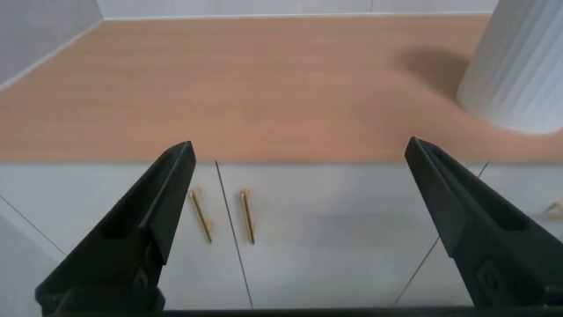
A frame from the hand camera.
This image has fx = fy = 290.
In terms of depth, which comes first from the camera: the pale cabinet doors at x=290, y=238 or point x=280, y=144? -> point x=280, y=144
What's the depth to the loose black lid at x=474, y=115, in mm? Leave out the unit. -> Not in this picture
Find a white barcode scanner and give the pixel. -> No white barcode scanner visible
